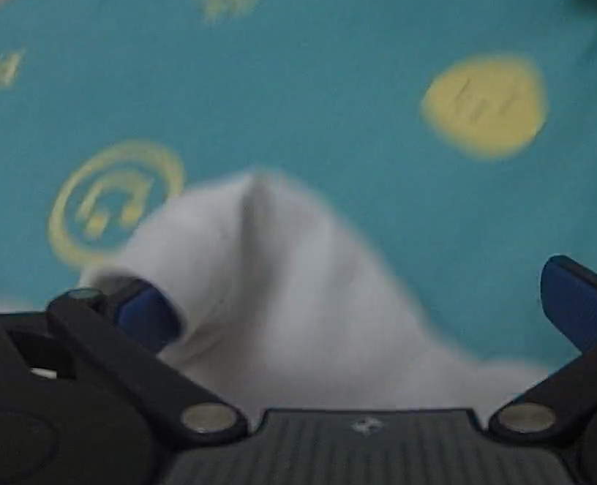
Query: distance the spot at pixel x=347, y=327 and the spot at pixel x=433, y=254
Give it in millimetres. Number only.
Result: 75
Query: In this image, which is closer: the spot at pixel x=481, y=350 or the spot at pixel x=484, y=113?
Result: spot at pixel x=481, y=350
Query: What depth would a depth sensor at the camera report for the spot at pixel x=306, y=10? Give it in millimetres. Number only.
Result: 352
Query: Which is closer to the camera if you compare the spot at pixel x=347, y=327 and the spot at pixel x=433, y=254?
Result: spot at pixel x=347, y=327
Query: How far is the spot at pixel x=484, y=113 from the spot at pixel x=306, y=10? Give it in millimetres. Number only.
Result: 157
Query: Could you work out the distance between the spot at pixel x=359, y=156 and the spot at pixel x=481, y=350? Give it in millimetres. Number only.
Result: 113
Query: Estimate how far from the lens the spot at pixel x=418, y=47 is. Give it in millimetres. Number only.
Result: 312
Query: What's the camera's distance to the spot at pixel x=359, y=156? Give it in millimetres. Number only.
Result: 257
